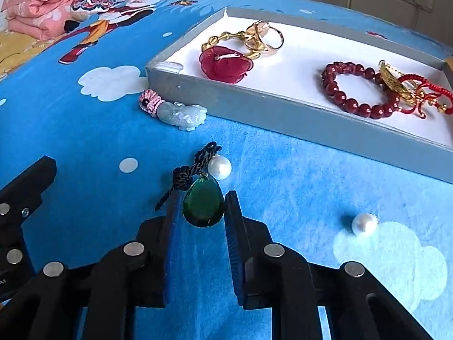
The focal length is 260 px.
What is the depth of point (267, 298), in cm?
6.3
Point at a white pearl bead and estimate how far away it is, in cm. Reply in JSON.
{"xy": [364, 224], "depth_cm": 11.2}
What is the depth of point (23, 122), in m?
0.210
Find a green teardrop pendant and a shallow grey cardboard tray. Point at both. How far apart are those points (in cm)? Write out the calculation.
Green teardrop pendant: pixel (203, 203), depth: about 12.0 cm
Shallow grey cardboard tray: pixel (340, 130), depth: about 14.9 cm
Offset across the image: about 9.3 cm
Depth offset = 14.9 - 12.0 = 2.9 cm
Distance = sqrt(offset across the image^2 + depth offset^2) = sqrt(9.3^2 + 2.9^2) = 9.7 cm
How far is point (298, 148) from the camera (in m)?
0.166
